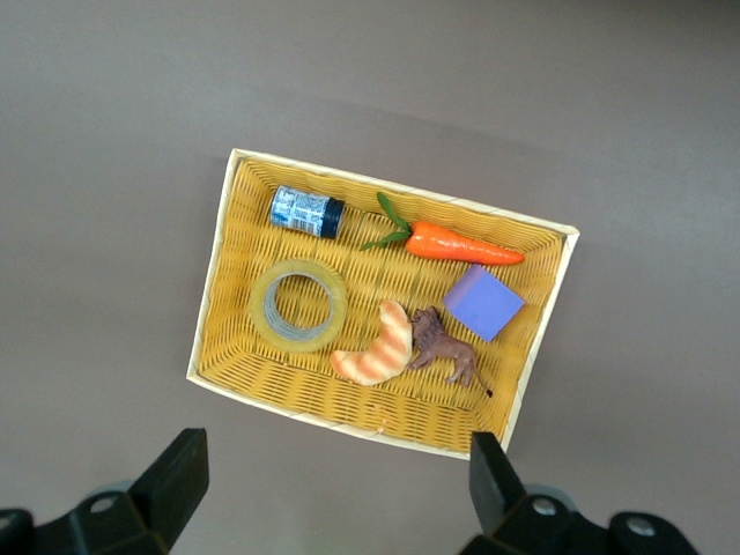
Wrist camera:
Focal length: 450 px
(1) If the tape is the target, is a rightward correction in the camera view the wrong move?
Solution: yes
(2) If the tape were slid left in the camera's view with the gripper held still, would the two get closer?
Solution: no
